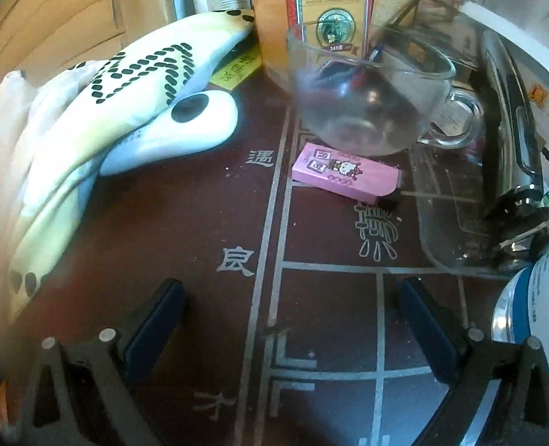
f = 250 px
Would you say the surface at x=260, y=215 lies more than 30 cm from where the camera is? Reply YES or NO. NO
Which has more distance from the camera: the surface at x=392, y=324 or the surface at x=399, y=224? the surface at x=399, y=224
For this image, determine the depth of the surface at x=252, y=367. 10.0 cm
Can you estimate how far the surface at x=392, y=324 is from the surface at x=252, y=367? 7.0 cm
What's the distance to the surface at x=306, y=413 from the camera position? 8.6 cm
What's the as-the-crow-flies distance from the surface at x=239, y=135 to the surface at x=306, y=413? 18.8 cm
